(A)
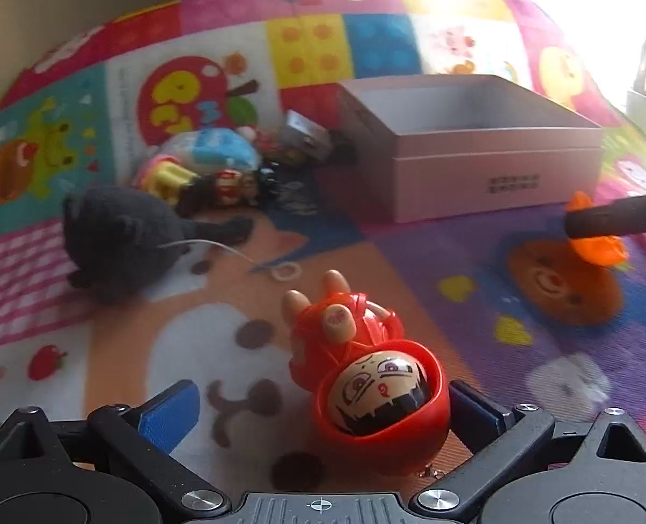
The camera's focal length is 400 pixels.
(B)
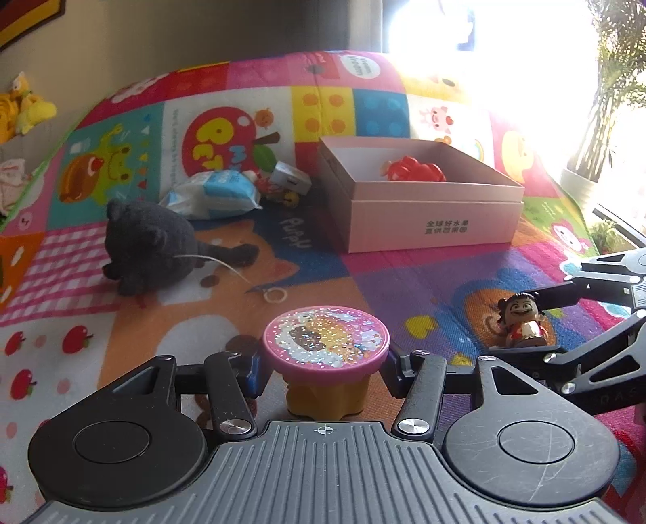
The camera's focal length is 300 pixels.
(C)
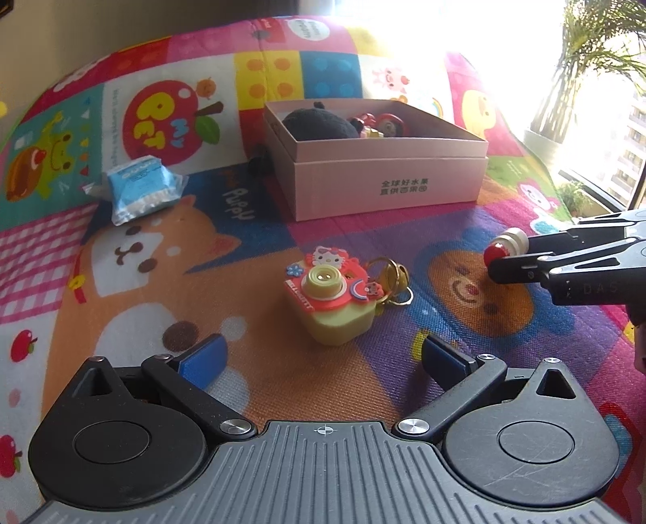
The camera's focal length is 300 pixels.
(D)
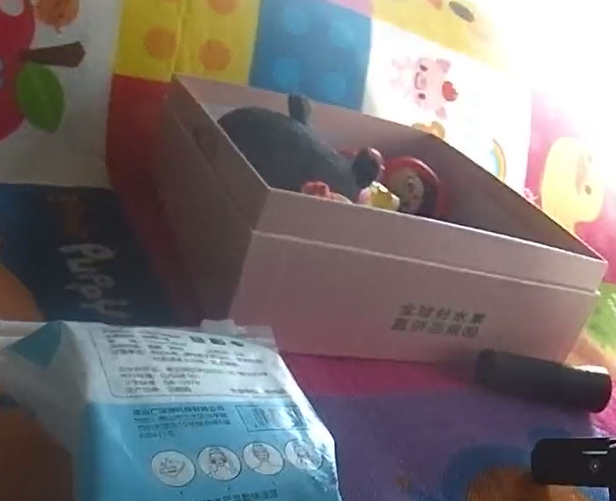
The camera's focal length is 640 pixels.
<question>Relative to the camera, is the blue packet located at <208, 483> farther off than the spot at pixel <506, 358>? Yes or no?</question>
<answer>no</answer>
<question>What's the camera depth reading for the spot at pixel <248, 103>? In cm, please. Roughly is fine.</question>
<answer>40 cm</answer>
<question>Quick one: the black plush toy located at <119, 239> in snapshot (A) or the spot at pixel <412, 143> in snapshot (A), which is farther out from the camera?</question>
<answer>the spot at pixel <412, 143> in snapshot (A)</answer>
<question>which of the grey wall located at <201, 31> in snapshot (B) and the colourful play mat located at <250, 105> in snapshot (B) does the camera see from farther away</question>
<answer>the grey wall</answer>
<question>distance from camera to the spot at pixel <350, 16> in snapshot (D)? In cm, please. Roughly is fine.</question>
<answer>50 cm</answer>
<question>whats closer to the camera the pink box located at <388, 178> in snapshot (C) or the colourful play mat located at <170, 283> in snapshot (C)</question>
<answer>the colourful play mat</answer>
